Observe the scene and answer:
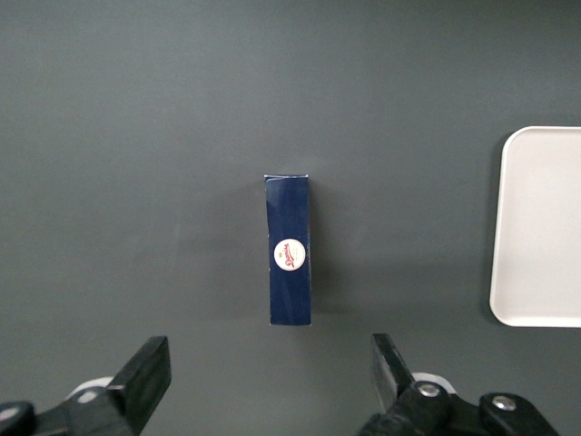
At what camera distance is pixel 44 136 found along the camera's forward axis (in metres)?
0.455

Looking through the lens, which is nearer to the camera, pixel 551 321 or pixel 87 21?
pixel 87 21

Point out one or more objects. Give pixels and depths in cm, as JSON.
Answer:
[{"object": "pale pinkish tray", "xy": [543, 228], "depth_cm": 46.5}, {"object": "cookie box", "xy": [290, 262], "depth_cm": 35.6}]

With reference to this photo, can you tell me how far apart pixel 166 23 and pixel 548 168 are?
0.521 meters

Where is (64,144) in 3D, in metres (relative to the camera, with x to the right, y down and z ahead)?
(-0.299, -0.102, 0.456)

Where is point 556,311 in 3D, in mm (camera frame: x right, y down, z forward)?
(360, 121, 479)

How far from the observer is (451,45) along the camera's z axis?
438 millimetres

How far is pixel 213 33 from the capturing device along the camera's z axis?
43.7cm

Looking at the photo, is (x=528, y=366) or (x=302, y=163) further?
(x=528, y=366)

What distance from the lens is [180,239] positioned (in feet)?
1.549

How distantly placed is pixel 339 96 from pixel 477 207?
0.761 feet

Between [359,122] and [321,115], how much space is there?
0.048 metres

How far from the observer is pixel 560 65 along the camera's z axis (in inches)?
17.34

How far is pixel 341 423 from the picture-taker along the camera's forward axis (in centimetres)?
50.6

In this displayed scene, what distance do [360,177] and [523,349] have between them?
0.334 m

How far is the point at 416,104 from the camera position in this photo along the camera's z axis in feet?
1.468

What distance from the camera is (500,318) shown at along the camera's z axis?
1.554 ft
